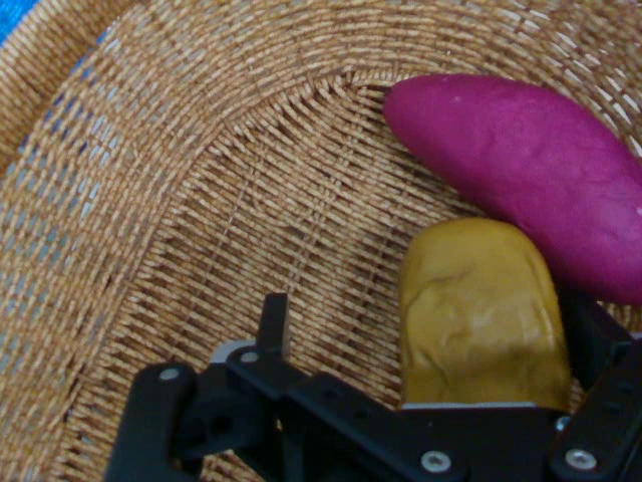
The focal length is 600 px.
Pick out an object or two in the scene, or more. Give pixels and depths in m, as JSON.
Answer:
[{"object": "yellow-brown potato", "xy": [482, 312], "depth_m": 0.172}]

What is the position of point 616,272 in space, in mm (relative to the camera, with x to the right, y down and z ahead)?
(87, 10, 180)

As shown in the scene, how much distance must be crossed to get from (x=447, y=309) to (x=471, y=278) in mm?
12

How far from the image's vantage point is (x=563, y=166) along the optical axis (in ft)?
0.60

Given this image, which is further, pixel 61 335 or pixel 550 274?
pixel 61 335

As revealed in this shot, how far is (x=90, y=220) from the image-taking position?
243 mm

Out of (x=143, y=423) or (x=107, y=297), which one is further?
(x=107, y=297)

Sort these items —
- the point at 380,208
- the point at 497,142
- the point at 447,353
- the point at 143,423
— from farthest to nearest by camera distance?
the point at 380,208 → the point at 497,142 → the point at 447,353 → the point at 143,423

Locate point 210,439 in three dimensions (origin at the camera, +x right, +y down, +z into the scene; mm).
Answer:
(-24, 43, 133)

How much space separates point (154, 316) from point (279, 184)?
0.07 m

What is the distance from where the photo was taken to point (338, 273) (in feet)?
0.78

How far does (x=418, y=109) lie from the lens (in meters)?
0.21

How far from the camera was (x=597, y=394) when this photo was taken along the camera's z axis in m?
0.11

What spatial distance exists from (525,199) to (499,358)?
52mm

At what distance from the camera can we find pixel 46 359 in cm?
23.9

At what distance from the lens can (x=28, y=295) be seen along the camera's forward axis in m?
0.23

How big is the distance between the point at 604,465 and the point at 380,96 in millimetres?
184

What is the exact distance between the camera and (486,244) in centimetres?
18.0
